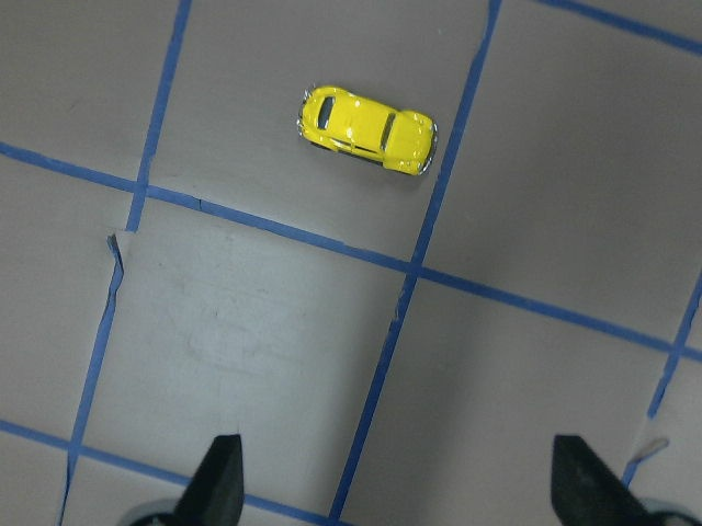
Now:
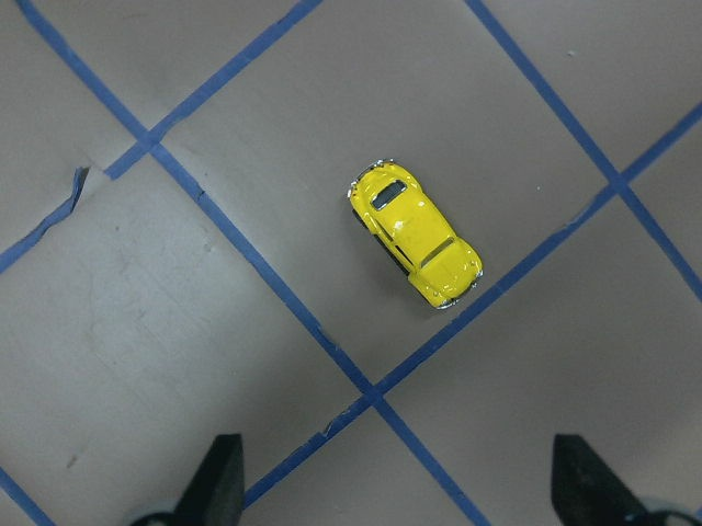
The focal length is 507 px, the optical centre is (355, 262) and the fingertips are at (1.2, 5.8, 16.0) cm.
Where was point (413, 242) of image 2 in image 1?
[365, 135]
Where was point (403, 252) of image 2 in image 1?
[364, 148]
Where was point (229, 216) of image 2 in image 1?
[229, 205]
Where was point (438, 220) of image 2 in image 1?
[374, 107]
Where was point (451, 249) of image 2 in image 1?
[398, 122]
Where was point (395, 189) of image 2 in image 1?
[328, 105]
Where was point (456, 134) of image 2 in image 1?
[350, 34]
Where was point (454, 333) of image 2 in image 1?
[446, 184]
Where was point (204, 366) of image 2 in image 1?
[282, 323]
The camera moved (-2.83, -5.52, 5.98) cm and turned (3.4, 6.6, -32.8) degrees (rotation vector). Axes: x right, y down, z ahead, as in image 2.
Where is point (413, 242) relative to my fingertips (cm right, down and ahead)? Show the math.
Same point in image 1: (365, 135)
Lens distortion: small
With the camera's turn undone = (365, 135) rotated by (-3.4, -6.6, 32.8) degrees = (368, 174)
Disparity in y = 174 - 242 = -68 px
Pixels from centre = 174 - 262 = -88 px
Depth = (focal length × move down - pixels from centre × move ahead) / disparity = (507 × (-5.52) - (-88) × 5.98) / (-68) = (-2798.64 - (-526.24)) / (-68) = -2272.4 / (-68) = 33.4 cm
Right of the camera = (x - centre x) × depth / focal length = (413 - 355) × 33.4 / 507 = 3.8 cm
Down from the camera = (y - centre y) × depth / focal length = (242 - 262) × 33.4 / 507 = -1.3 cm
From the fingertips = (right, down, depth) - fingertips = (3.8, -1.3, 33.4) - (1.2, 5.8, 16.0) = (2.6, -7.1, 17.4) cm
Would the fingertips close on that exact spot? no
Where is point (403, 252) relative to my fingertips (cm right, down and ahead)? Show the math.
Same point in image 1: (364, 148)
Lens distortion: small
With the camera's turn undone = (364, 148) rotated by (-3.4, -6.6, 32.8) degrees = (360, 184)
Disparity in y = 184 - 252 = -68 px
Pixels from centre = 184 - 262 = -78 px
Depth = (focal length × move down - pixels from centre × move ahead) / disparity = (507 × (-5.52) - (-78) × 5.98) / (-68) = (-2798.64 - (-466.44)) / (-68) = -2332.2 / (-68) = 34.3 cm
Right of the camera = (x - centre x) × depth / focal length = (403 - 355) × 34.3 / 507 = 3.2 cm
Down from the camera = (y - centre y) × depth / focal length = (252 - 262) × 34.3 / 507 = -0.7 cm
From the fingertips = (right, down, depth) - fingertips = (3.2, -0.7, 34.3) - (1.2, 5.8, 16.0) = (2.0, -6.5, 18.3) cm
Would the fingertips close on that exact spot? no
